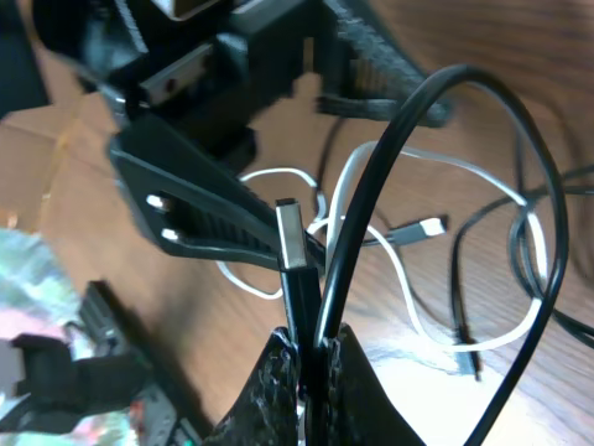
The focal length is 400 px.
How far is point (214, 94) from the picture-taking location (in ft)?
0.565

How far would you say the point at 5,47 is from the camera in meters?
0.167

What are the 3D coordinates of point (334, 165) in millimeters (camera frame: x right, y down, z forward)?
(36, -54, 377)

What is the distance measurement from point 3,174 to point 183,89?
33.82 inches

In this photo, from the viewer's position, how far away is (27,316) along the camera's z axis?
3.119 feet

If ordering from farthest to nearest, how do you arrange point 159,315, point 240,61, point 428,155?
1. point 159,315
2. point 428,155
3. point 240,61

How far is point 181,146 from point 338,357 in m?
0.089

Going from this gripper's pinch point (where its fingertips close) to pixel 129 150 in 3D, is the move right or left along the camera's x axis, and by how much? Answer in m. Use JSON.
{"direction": "left", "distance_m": 0.054}

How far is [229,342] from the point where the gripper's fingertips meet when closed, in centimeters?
35.4

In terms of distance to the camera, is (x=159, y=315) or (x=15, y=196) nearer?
(x=159, y=315)

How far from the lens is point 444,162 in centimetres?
30.9

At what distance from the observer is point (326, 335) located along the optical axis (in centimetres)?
8.1

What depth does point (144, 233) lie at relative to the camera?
0.161 meters

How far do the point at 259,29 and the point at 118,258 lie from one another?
53.8 centimetres

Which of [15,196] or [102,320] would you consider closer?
[102,320]

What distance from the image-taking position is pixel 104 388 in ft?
1.422

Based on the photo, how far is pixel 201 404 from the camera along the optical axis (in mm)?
441

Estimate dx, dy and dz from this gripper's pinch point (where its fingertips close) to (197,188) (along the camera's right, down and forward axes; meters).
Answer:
(-0.033, -0.045, 0.034)

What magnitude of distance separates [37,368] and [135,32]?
0.368m

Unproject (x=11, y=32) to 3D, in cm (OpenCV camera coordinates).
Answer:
(-11.8, -7.9, 16.6)

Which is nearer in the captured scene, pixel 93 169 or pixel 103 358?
pixel 103 358

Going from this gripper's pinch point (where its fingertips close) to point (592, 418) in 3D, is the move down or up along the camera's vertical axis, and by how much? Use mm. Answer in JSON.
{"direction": "down", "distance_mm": 78}

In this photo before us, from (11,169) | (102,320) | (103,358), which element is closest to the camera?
(103,358)

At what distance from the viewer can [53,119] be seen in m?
0.835

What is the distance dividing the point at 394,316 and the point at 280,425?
0.897 ft

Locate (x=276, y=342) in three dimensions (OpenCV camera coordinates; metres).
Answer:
(-0.004, 0.024, 0.081)

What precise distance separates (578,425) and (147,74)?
29.2cm
